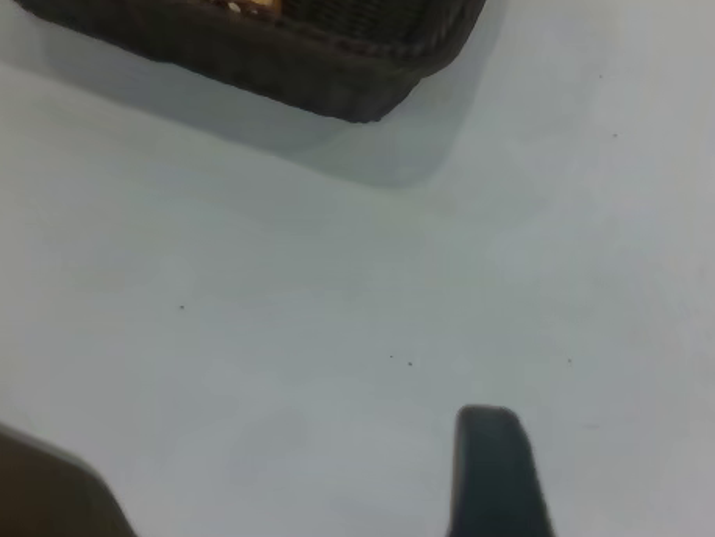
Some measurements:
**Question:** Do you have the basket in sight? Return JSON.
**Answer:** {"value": true}

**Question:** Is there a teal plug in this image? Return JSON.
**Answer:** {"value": false}

